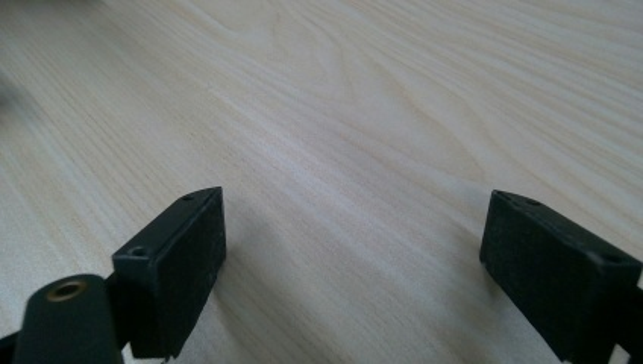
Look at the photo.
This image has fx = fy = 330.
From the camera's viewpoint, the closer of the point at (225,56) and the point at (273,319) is the point at (273,319).
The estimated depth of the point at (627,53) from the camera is 143 mm.
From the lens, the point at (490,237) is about 86 mm away.
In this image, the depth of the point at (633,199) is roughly 110 mm.
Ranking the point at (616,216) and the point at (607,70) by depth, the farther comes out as the point at (607,70).
